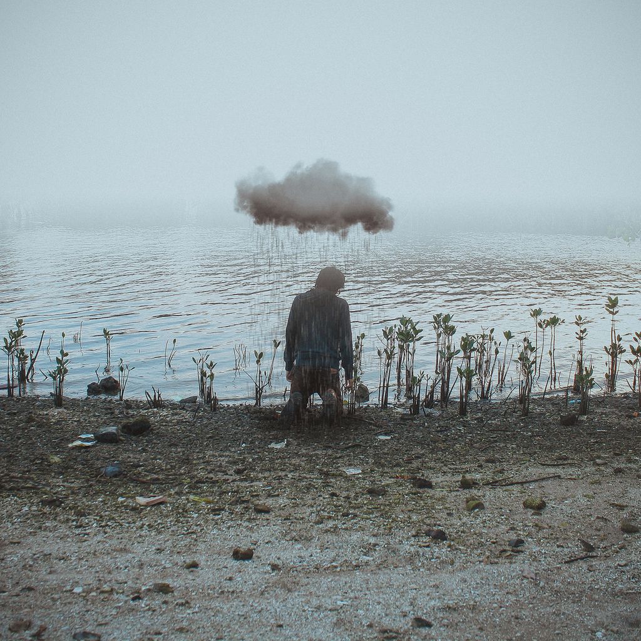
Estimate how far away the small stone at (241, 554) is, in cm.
491.4
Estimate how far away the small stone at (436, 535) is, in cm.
524.2
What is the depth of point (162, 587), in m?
4.41
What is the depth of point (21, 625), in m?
3.91
